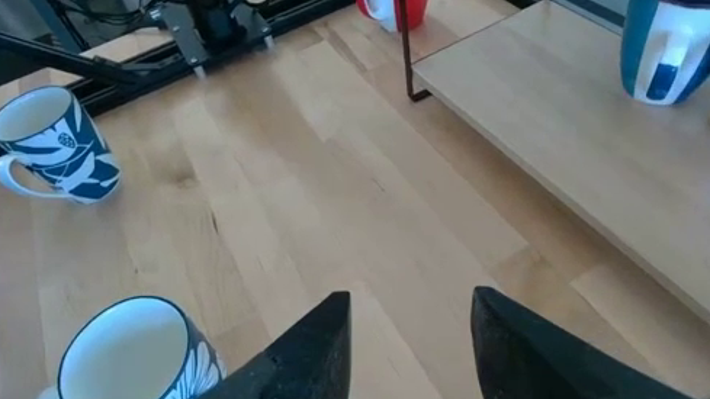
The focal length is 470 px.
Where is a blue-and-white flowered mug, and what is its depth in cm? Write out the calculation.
Pixel: (140, 362)
Edge pixels: (64, 353), (215, 353)
Span in pixels = 215 - 64 = 151 px
Real span ~ 9.2 cm
Distance = focal length * real span / span in pixels = 470 * 9.2 / 151 = 28.6 cm
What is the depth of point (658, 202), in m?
0.367
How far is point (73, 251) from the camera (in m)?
0.496
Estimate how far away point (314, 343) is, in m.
0.075
